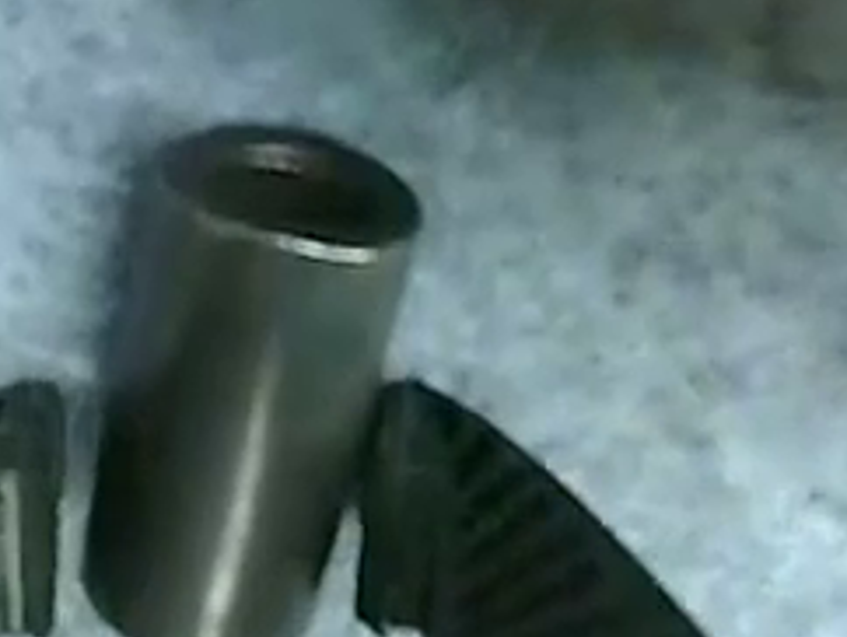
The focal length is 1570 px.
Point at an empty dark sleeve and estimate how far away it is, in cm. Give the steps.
Position in the image: (243, 397)
Opposite edges: (102, 360), (364, 424)
Apparent size = sqrt((364 - 102)**2 + (424 - 360)**2) = 270 px
Real size ~ 1.9 cm
Depth = focal length * real size / apparent size = 1570 * 1.9 / 270 = 11.0 cm
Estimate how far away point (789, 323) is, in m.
0.116
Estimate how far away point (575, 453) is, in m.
0.121
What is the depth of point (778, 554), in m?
0.124
